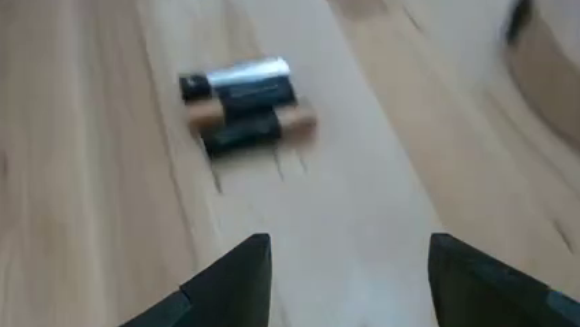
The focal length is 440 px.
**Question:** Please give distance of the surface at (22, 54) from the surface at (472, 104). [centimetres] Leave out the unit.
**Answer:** 22.0

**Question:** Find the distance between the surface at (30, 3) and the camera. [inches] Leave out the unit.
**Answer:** 9.5

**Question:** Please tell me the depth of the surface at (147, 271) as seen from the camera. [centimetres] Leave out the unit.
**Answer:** 16.6

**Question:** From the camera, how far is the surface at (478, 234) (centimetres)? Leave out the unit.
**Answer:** 17.2

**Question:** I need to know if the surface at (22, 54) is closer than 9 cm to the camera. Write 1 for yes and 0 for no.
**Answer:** 0

